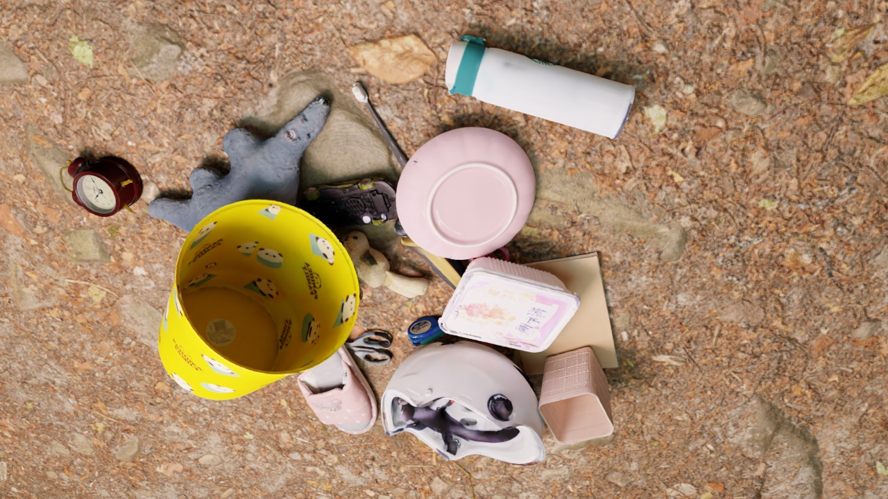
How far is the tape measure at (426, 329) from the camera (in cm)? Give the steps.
Edge pixels: (408, 336), (439, 325)
Real size ≈ 5.1 cm
Apparent size = sqrt((439 - 408)^2 + (336 - 325)^2) = 33 px
Focal length ≈ 640 px
Distance from the camera = focal length * real size / apparent size = 640 * 5.1 / 33 = 98.9 cm
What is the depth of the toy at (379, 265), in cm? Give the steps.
Edge pixels: (341, 236), (422, 295)
Real size ≈ 15.0 cm
Apparent size = sqrt((422 - 341)^2 + (295 - 236)^2) = 100 px
Distance from the camera = focal length * real size / apparent size = 640 * 15.0 / 100 = 96.0 cm
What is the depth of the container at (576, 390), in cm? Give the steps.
Edge pixels: (576, 348), (576, 443)
Real size ≈ 14.4 cm
Apparent size = 443 - 348 = 95 px
Distance from the camera = focal length * real size / apparent size = 640 * 14.4 / 95 = 97.0 cm
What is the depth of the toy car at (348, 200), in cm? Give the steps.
Edge pixels: (299, 206), (395, 196)
Real size ≈ 13.8 cm
Apparent size = sqrt((395 - 299)^2 + (206 - 196)^2) = 97 px
Distance from the camera = focal length * real size / apparent size = 640 * 13.8 / 97 = 91.1 cm
